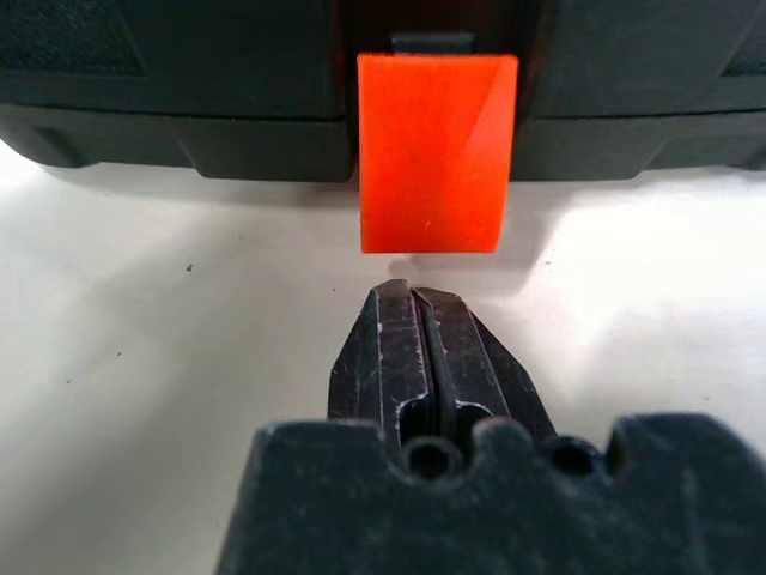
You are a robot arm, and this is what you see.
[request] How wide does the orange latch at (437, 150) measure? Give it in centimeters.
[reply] 2.6 cm
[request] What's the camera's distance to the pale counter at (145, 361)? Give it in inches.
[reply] 4.0 in
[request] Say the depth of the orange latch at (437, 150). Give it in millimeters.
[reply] 80 mm
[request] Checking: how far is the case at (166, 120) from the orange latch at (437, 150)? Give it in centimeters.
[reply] 5.7 cm
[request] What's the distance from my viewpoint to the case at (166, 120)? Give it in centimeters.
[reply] 9.7 cm
